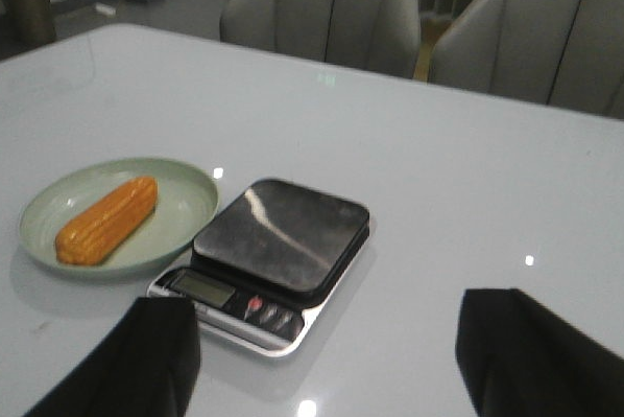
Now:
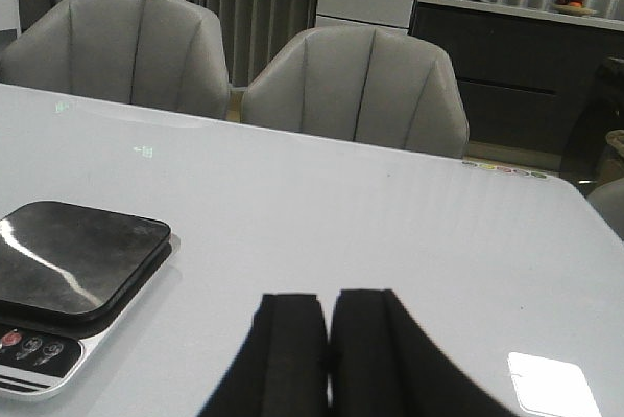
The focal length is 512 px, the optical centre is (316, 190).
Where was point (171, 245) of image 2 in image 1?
[369, 227]
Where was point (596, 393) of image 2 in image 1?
out of view
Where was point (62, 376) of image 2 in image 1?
[292, 341]
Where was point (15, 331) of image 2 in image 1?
[257, 297]
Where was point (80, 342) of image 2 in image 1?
[303, 313]
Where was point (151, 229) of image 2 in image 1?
[354, 212]
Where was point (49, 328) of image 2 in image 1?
[280, 297]
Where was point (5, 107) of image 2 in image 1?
[228, 69]
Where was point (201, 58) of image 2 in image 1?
[395, 9]
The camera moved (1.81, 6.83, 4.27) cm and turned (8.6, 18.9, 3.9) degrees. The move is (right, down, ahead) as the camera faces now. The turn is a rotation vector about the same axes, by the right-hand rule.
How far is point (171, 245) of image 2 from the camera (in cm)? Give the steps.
Match in image 1: (369, 227)
Lens distortion: small
Without the rotation = (369, 227) rotated by (-8.6, -18.9, -3.9) degrees = (202, 310)
Disparity in y = 310 − 245 = 65 px
Pixels from centre = 310 − 190 = 120 px
Depth = (focal length × move down − pixels from centre × move ahead) / disparity = (512 × 6.83 − 120 × 4.27) / 65 = (3496.96 − 512.4) / 65 = 2984.56 / 65 = 45.9 cm
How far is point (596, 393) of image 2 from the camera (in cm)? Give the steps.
Match in image 1: out of view, so can't triangulate
Estimated depth ≈ 39.0 cm
